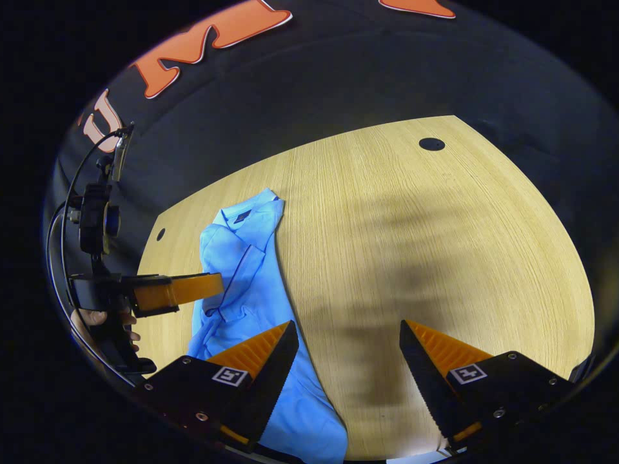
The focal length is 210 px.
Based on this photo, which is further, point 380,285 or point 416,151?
point 416,151

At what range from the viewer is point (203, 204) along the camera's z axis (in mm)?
544

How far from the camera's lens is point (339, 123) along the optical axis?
43.3cm

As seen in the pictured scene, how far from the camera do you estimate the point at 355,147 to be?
15.95 inches

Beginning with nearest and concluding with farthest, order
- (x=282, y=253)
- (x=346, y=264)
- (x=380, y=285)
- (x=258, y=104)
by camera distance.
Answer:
(x=380, y=285)
(x=346, y=264)
(x=282, y=253)
(x=258, y=104)

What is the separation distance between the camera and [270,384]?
8.1 cm

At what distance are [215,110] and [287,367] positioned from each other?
52.8cm

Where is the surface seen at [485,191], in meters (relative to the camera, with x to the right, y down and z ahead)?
(0.261, -0.075, 0.221)

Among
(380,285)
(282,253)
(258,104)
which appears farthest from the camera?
(258,104)

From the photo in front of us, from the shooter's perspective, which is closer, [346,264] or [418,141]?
[346,264]

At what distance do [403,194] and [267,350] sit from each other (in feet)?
0.936

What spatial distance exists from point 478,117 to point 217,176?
780mm

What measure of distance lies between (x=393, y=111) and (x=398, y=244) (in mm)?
387

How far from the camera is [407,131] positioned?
375mm

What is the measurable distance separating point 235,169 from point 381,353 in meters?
0.603

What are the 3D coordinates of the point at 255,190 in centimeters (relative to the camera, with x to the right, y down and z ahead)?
(-12.7, -10.8, 45.8)

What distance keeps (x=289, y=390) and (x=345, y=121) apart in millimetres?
590

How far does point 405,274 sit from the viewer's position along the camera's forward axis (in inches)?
8.49

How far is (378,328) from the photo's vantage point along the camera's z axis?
19.2 centimetres

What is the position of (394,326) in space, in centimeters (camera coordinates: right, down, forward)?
(8.7, 11.6, 18.6)

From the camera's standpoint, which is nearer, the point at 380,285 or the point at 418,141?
the point at 380,285

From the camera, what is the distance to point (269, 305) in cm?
25.9

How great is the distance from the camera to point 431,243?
22.1 centimetres
